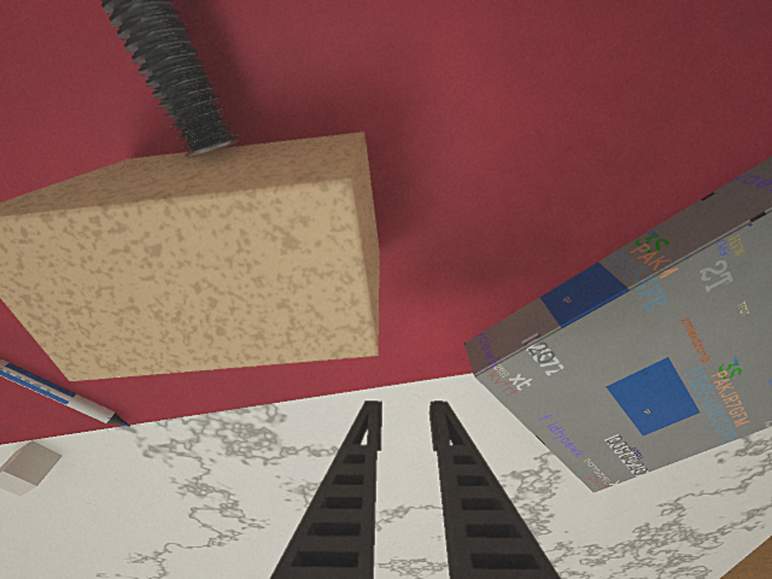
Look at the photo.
Operator: How far is it from the fingertips to the spot at (11, 349)? Report lengths in inches. Digits only.
Robot: 8.9
Operator: Say whether the cube seen at (27, 468) is left of the gripper. Write 1 for yes and 0 for no.
Robot: 1
Operator: Is the book on the gripper's right or left side?
Robot: right
Operator: Is the box seen at (199, 261) to the gripper's left or to its right?
Robot: left
Operator: Which way must you shift to be aligned with the spot at (103, 479): left or right?
Robot: left
Operator: To grab the spot at (580, 278), do I steer left or right?
Robot: right
Operator: How far must the jaws travel forward to reach the level of the book? Report lengths in inches. Digits only.
Robot: 1.4
